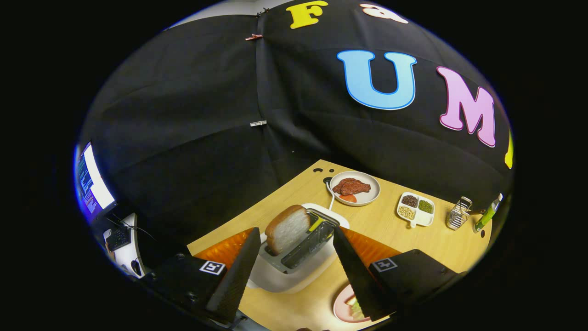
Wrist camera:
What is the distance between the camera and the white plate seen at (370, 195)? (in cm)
51.2

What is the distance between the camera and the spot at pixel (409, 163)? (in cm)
51.2

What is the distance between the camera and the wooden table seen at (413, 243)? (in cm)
29.0

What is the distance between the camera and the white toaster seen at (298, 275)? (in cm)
16.9

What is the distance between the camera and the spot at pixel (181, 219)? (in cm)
58.6

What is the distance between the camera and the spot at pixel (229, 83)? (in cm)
56.5

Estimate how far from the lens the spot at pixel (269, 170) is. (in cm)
95.8

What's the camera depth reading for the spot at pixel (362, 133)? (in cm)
59.7

